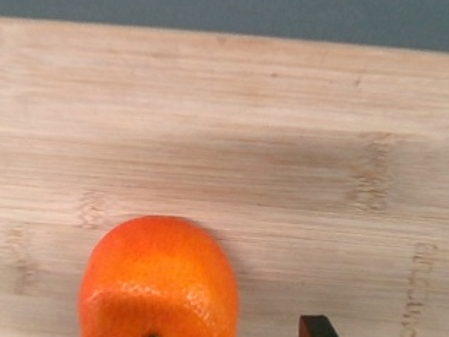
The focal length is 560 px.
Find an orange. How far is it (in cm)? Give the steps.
Position in the image: (158, 291)
Endpoints: (78, 305), (237, 305)
Size in the image = 237 - 78 = 159 px
Real size ≈ 6.4 cm
Depth = focal length · real size / size in the image = 560 · 6.4 / 159 = 22.5 cm
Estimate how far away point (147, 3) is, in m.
0.247
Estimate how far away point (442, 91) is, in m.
0.239
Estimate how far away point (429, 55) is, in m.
0.237
